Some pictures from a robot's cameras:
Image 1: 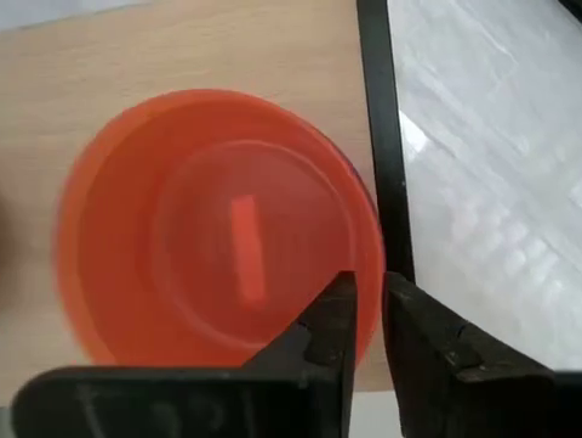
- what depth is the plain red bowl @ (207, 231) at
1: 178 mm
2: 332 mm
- 1
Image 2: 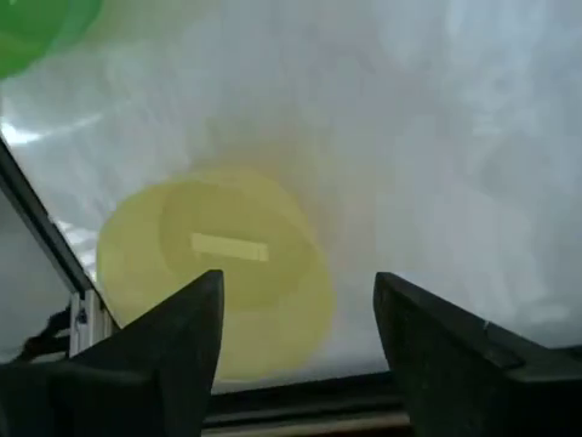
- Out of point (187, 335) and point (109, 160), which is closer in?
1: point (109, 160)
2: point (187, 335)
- 2
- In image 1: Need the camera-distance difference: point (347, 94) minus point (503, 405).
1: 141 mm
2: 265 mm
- 1
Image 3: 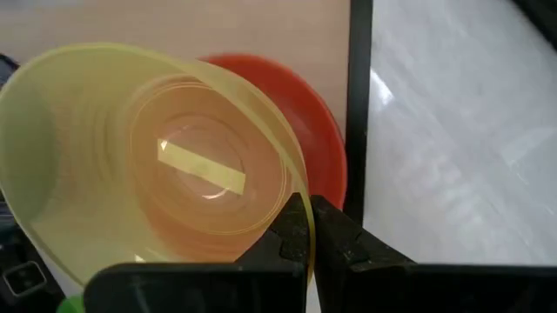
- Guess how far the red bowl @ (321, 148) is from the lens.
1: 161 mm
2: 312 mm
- 1
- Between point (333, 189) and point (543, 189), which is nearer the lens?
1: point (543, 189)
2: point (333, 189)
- 2
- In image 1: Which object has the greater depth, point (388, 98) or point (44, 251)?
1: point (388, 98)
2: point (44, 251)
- 2
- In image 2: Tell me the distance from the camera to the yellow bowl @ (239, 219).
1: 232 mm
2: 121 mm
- 1
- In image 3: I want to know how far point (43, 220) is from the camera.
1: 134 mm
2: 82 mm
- 1
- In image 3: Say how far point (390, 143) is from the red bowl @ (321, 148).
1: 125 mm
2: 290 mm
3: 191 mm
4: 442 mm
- 3
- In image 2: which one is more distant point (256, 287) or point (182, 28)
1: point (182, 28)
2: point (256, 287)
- 2
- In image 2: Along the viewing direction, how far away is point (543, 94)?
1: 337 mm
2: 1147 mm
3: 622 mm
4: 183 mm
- 4
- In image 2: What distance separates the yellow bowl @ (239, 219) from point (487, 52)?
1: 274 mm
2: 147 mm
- 2
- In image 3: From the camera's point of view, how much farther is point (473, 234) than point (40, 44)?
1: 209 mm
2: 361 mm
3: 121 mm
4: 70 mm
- 4
